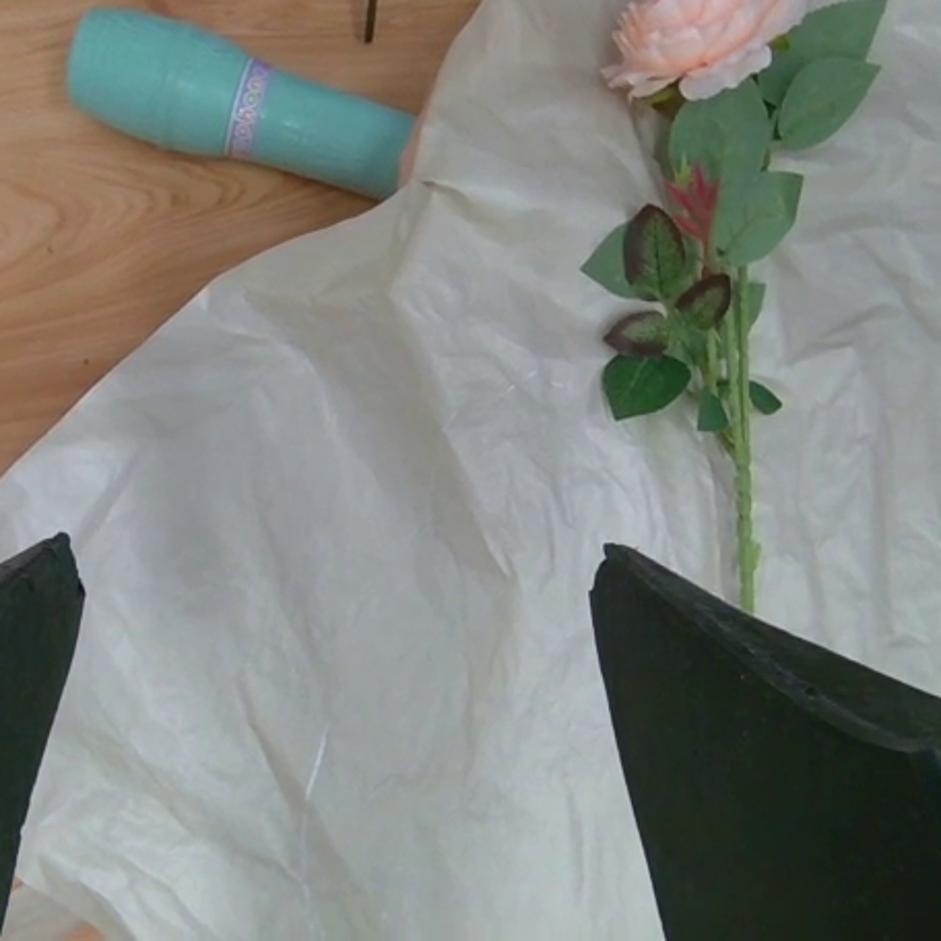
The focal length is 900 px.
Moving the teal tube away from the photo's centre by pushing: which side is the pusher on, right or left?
Right.
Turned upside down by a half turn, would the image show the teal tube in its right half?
Yes.
